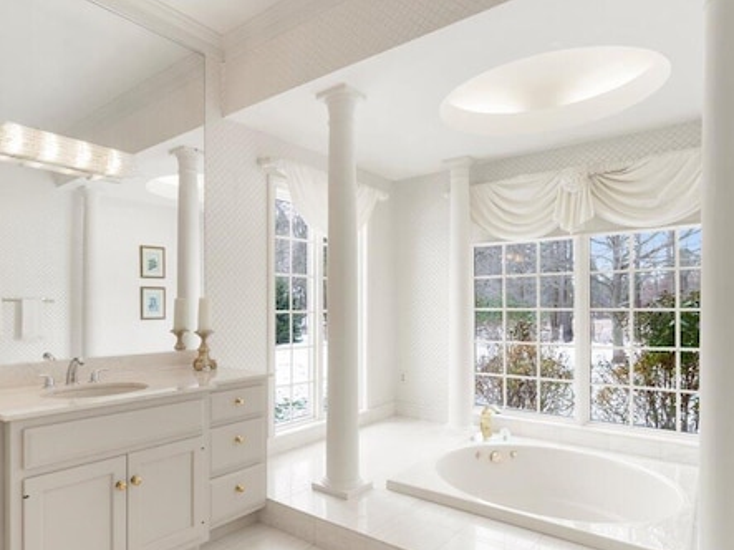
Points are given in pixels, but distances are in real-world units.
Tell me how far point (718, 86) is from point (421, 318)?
321cm

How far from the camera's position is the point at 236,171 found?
327 centimetres

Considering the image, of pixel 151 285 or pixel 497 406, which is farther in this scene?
pixel 497 406

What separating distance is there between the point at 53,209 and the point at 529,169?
3.63m

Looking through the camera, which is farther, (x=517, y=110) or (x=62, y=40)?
(x=517, y=110)

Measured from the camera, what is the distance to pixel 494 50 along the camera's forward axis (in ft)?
8.43

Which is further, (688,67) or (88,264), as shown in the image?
(688,67)

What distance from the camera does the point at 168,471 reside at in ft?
6.65

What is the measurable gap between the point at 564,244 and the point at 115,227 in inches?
138

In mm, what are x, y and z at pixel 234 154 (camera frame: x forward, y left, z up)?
(3262, 932, 830)

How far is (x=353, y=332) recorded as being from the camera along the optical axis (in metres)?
2.85

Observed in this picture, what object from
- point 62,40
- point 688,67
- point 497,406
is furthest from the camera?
point 497,406

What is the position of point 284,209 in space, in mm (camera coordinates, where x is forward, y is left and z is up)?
(3878, 695, 531)

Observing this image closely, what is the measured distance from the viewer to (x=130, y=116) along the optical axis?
8.51 feet

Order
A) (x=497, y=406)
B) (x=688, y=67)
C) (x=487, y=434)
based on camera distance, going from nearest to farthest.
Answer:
(x=688, y=67), (x=487, y=434), (x=497, y=406)

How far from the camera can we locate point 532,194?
4204 millimetres

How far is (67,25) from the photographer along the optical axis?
7.69 ft

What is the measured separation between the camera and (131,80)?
8.56 feet

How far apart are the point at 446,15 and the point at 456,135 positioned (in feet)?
4.97

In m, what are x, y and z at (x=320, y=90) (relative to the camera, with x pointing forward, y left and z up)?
(2.91, 0.30, 1.10)

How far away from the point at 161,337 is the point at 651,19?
293cm

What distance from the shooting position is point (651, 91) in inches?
128

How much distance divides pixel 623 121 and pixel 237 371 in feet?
10.4
